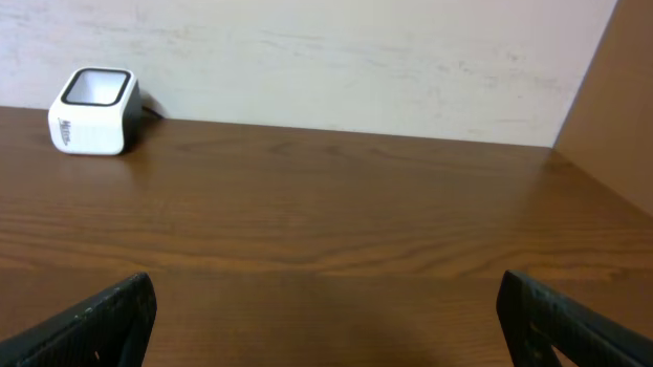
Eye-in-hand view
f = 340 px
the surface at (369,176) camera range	18.8 inches
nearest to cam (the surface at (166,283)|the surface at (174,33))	The surface at (166,283)
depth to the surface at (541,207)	18.2 inches
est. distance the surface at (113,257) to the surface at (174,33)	13.9 inches
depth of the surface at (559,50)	22.0 inches
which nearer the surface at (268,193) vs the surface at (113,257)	The surface at (113,257)
